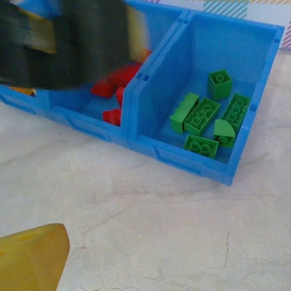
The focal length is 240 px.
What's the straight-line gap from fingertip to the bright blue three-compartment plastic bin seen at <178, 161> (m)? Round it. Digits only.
0.23
